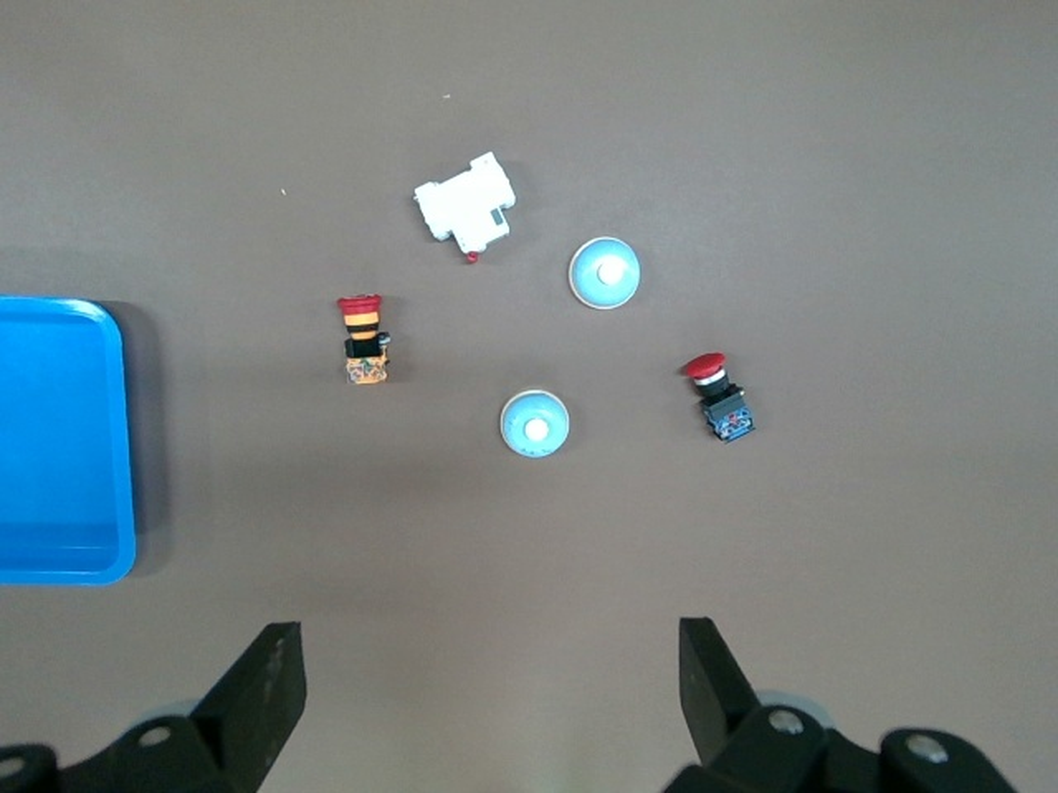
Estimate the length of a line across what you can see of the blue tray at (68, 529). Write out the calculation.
True size ≈ 26.1 cm
Edge pixels: (67, 299), (67, 584)
Apparent size = 584 - 299 = 285 px
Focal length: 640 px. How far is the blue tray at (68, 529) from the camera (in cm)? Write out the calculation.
Distance = focal length · true size / apparent size = 640 · 26.1 / 285 = 58.6 cm
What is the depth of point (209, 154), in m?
0.56
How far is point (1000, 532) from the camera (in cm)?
63.8
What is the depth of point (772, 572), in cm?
63.8
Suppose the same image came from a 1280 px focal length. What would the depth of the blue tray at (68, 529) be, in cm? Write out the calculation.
Distance = focal length · true size / apparent size = 1280 · 26.1 / 285 = 117.2 cm
